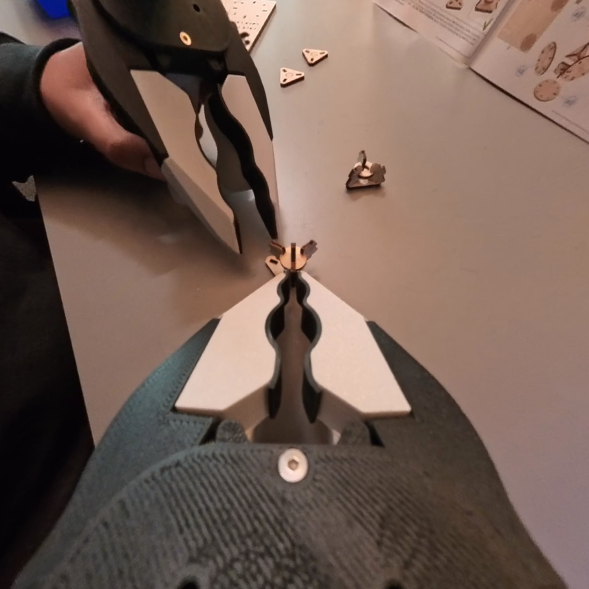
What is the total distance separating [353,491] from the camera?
0.05m

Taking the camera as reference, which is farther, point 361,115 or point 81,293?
point 361,115

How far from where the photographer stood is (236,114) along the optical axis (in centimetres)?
15.3

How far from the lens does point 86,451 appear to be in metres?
0.19

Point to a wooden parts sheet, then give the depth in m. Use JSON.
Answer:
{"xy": [255, 16], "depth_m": 0.319}

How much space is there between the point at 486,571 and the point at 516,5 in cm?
40.3

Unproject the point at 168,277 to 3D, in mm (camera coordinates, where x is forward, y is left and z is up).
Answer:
(182, 93, 13)

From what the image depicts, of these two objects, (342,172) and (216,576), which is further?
(342,172)

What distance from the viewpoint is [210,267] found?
0.18m

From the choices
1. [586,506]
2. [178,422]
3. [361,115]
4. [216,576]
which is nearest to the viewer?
[216,576]

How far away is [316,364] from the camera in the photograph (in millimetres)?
77

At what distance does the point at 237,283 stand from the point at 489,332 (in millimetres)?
171

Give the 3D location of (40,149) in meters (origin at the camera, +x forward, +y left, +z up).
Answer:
(0.203, 0.208, 0.119)

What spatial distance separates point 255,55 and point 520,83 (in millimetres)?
281

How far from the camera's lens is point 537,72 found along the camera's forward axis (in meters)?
0.23

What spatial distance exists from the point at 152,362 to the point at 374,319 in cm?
14.7

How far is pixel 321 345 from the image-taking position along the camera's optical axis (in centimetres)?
8.4

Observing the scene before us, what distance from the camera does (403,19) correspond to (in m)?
0.31
